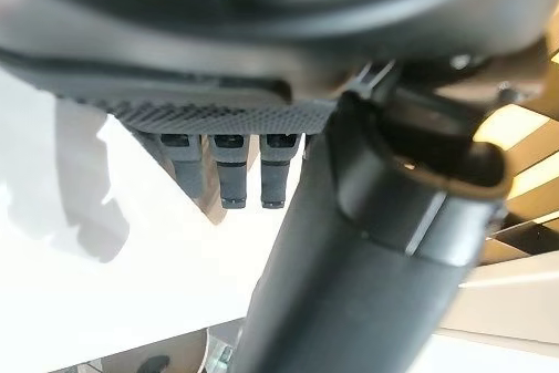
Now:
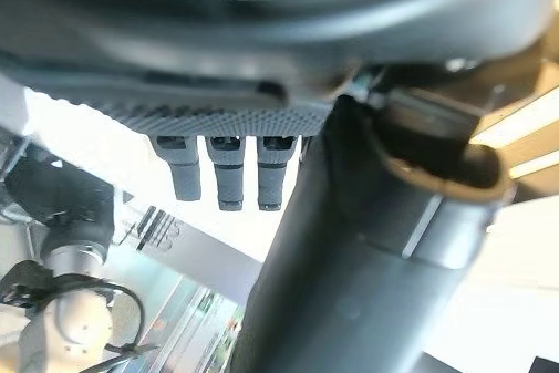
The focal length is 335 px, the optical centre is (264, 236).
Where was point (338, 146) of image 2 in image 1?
on the gripper
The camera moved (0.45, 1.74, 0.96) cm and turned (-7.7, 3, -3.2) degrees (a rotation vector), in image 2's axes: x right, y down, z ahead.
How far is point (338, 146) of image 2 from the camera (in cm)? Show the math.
Same point in image 1: it moves with the camera, so can't triangulate
Depth ≈ 6.0 cm
